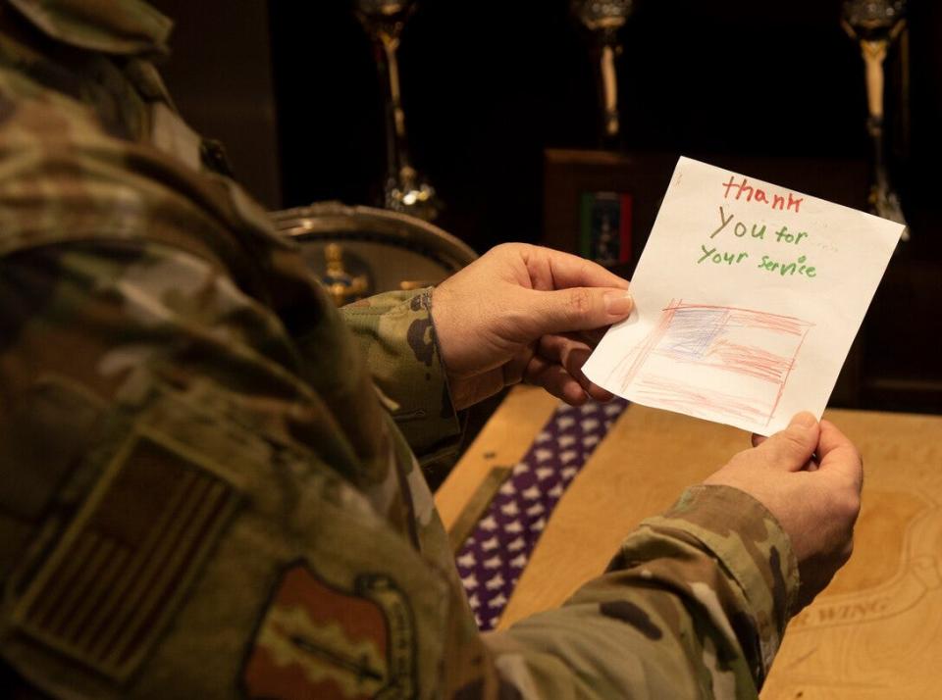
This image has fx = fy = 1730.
**Calculate the distance from the american flag patch at (127, 556) to the folded white paper note at (745, 302).
1: 0.10 m 2: 0.44 m 3: 0.05 m 4: 0.21 m**
2

**which one closer to camera, the american flag patch at (127, 556) or the folded white paper note at (745, 302)?
1: the american flag patch 2: the folded white paper note**
1

**how wide the folded white paper note at (745, 302) is?
1: 0.15 m 2: 0.26 m**
1

